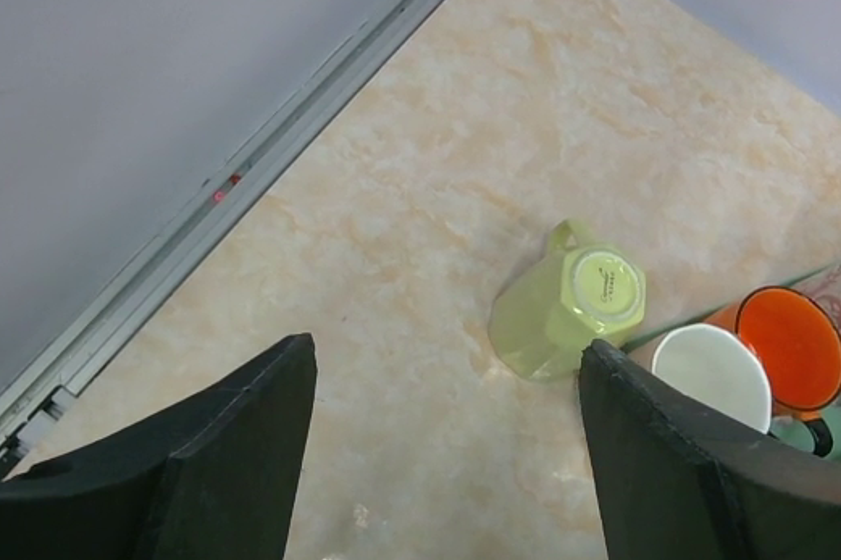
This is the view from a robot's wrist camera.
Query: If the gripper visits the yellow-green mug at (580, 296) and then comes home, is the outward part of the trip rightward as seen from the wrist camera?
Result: yes
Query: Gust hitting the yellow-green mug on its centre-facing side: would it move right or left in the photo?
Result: right
